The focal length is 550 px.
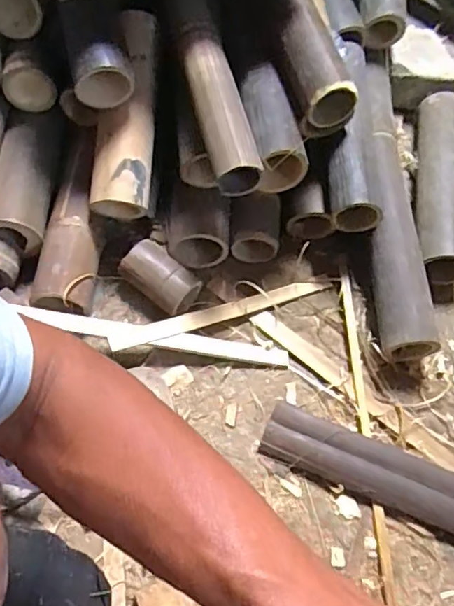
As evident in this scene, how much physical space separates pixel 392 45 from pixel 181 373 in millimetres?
569

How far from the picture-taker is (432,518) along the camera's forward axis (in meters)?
0.61

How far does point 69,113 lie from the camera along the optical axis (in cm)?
71.5

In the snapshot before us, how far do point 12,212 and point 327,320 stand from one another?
0.41m

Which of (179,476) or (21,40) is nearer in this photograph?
(179,476)

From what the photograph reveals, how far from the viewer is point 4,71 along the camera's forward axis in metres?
0.65

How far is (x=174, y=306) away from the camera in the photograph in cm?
66.3

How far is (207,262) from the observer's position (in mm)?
715

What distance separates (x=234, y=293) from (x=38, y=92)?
354 millimetres

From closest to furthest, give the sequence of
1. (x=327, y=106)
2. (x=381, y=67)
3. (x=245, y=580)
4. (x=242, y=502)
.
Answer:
1. (x=245, y=580)
2. (x=242, y=502)
3. (x=327, y=106)
4. (x=381, y=67)

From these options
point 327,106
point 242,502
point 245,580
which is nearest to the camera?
point 245,580

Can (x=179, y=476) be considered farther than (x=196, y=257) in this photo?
No

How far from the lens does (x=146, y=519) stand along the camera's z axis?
26.7 cm

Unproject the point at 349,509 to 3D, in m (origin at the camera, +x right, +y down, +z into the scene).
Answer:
(0.135, 0.230, 0.617)

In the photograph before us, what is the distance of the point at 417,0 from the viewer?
93.5 centimetres

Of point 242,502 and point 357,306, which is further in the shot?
point 357,306

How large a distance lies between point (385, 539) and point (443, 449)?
0.12 m

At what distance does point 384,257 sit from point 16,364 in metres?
0.52

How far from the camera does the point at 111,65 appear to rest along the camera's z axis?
0.58 metres

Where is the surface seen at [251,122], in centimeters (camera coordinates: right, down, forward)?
(2.6, -20.0, 62.1)

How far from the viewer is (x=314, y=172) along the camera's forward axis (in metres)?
0.77

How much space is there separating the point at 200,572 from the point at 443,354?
531 mm

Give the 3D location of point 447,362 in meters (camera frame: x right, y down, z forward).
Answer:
(0.269, 0.075, 0.699)
